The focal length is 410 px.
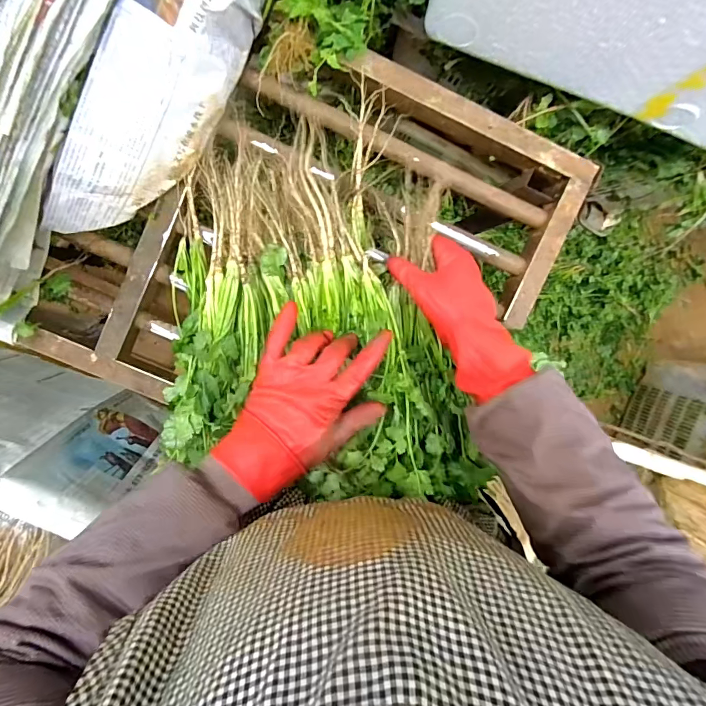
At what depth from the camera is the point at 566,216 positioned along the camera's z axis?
468 millimetres

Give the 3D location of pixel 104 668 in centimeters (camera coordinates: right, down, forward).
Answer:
(-11.2, 14.1, 18.8)

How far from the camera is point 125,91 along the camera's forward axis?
336mm

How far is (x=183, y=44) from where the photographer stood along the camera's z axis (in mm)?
333

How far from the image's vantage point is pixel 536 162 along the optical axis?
45.9 centimetres

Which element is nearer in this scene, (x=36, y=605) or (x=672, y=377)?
(x=36, y=605)

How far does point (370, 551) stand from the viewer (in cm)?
21.4

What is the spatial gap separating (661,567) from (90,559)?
380 mm

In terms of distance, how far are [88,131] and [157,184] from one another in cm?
7.4

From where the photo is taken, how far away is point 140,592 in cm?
28.1

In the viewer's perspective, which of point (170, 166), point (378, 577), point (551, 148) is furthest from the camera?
point (551, 148)

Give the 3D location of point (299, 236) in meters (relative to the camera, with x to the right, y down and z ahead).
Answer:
(-0.057, -0.122, 0.414)

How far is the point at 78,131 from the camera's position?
0.337m

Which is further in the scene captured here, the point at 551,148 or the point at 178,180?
the point at 551,148

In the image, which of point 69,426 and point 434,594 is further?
point 69,426

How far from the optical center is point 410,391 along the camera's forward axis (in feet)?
1.302

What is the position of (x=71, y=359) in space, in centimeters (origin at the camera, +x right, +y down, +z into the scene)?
(-30.8, 0.6, 43.2)

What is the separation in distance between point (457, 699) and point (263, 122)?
47.6cm

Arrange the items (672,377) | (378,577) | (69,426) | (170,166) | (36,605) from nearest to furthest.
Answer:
(378,577)
(36,605)
(170,166)
(69,426)
(672,377)

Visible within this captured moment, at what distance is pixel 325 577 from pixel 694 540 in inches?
39.63

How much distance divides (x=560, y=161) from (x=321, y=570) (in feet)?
1.559

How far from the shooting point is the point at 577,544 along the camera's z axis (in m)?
0.310

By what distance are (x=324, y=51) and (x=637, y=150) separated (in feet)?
1.468
